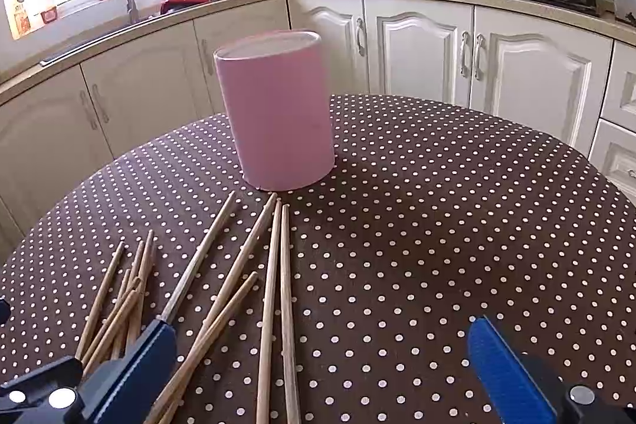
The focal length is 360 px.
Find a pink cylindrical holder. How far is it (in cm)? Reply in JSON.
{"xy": [272, 76], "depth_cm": 23.3}
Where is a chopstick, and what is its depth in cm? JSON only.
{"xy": [262, 395], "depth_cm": 15.2}
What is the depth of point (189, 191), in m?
0.295
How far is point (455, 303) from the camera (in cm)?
18.3
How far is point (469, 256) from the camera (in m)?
0.207
